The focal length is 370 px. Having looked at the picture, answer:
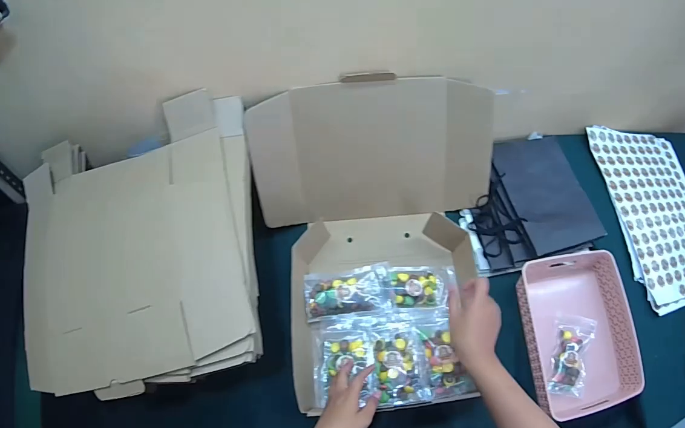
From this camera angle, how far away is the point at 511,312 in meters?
0.692

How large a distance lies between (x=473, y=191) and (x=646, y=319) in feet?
1.615

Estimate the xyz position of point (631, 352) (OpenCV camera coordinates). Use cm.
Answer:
(58.0, 28.5, 54.4)

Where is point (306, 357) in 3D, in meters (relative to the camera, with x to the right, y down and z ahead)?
(-0.068, 0.257, 0.632)

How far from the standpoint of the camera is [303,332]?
0.650 m

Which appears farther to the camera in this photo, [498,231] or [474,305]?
[498,231]

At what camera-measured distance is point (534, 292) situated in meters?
0.640

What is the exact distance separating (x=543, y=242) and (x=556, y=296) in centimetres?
12.0

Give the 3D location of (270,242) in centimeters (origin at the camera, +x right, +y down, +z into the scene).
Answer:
(-15.1, 5.9, 77.3)

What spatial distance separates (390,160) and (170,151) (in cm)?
43.6

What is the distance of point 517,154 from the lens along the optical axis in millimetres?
831

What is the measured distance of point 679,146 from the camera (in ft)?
4.525

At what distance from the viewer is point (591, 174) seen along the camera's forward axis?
0.790 metres

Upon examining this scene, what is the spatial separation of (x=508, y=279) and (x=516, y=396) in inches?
13.74

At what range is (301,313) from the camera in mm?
662

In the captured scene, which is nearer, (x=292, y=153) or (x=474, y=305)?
(x=474, y=305)

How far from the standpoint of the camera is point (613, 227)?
0.705 meters

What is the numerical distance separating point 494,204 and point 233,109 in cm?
57.5

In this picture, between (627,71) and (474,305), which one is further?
(627,71)

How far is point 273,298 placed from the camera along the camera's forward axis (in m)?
0.741

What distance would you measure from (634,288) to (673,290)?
6.01 inches

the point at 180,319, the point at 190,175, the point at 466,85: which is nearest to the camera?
the point at 180,319

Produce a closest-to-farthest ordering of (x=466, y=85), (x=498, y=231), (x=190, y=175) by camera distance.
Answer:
1. (x=190, y=175)
2. (x=466, y=85)
3. (x=498, y=231)
